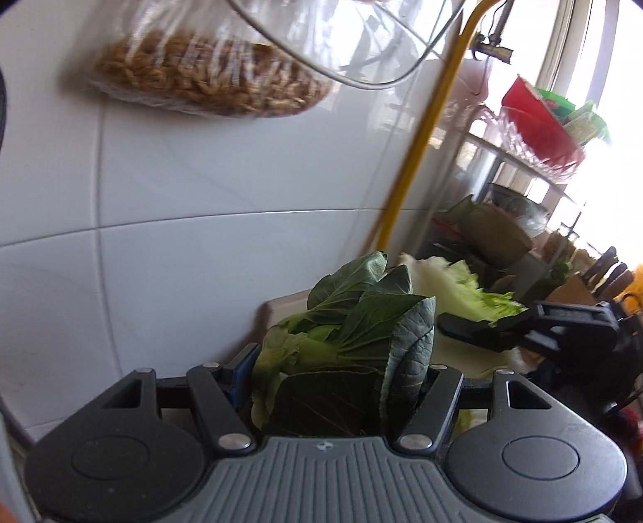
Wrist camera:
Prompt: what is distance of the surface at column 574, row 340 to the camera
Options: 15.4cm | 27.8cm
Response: 15.4cm

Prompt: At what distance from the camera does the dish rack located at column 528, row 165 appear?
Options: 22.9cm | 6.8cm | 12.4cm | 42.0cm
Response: 42.0cm

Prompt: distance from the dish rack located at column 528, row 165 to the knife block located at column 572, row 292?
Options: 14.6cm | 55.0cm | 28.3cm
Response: 28.3cm

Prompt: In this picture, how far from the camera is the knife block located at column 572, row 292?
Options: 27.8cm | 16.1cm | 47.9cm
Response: 47.9cm

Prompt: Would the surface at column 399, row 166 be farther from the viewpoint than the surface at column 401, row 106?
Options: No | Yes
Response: Yes

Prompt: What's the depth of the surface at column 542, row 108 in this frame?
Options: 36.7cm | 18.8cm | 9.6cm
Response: 36.7cm

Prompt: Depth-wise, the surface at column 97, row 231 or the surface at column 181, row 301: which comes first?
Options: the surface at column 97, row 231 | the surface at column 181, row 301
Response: the surface at column 97, row 231

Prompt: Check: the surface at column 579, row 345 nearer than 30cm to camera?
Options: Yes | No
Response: Yes

